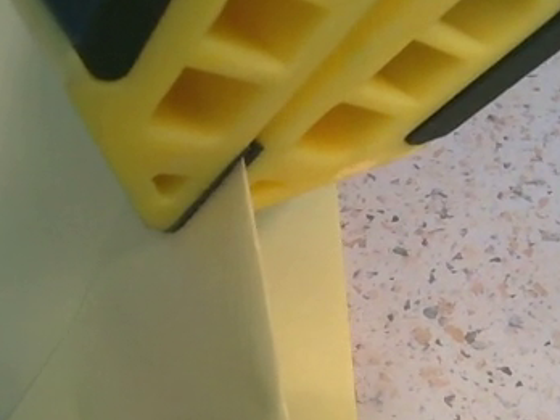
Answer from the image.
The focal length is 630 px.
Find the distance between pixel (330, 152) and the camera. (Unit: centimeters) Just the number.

8.6

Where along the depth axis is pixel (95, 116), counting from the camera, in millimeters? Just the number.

62

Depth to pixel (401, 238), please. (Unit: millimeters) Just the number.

149

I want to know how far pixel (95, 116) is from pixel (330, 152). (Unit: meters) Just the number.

0.035

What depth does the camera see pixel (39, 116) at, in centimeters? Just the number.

12.6

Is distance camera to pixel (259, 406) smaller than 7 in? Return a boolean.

True

